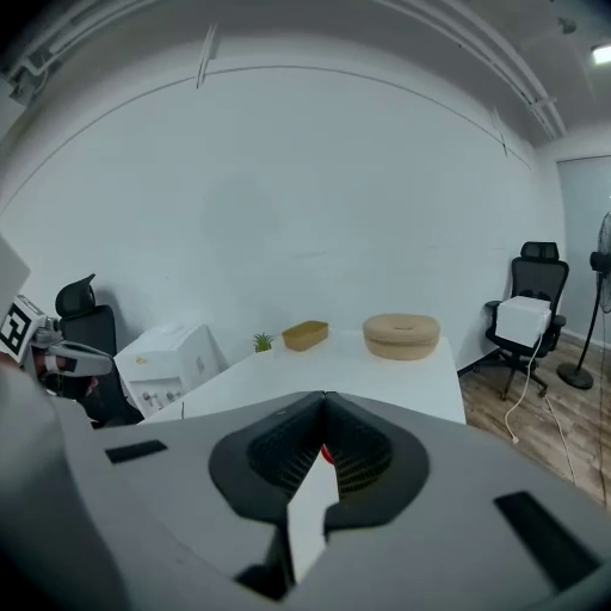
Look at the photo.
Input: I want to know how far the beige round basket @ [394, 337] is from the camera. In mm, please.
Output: 467 millimeters
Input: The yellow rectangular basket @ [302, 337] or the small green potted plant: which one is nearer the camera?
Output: the small green potted plant
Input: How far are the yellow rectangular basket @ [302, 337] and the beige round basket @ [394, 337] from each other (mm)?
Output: 354 millimeters
